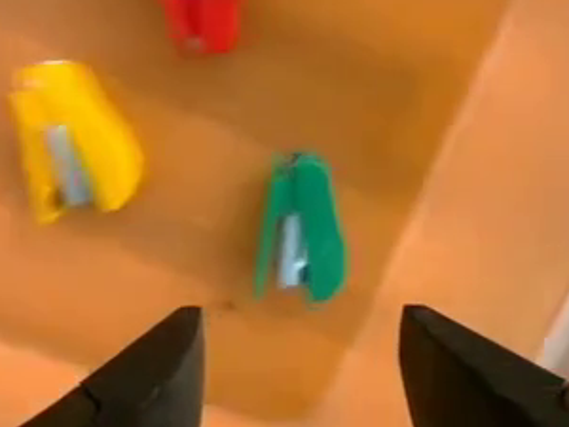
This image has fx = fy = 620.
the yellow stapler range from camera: 15.3 centimeters
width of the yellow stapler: 2.7 centimeters
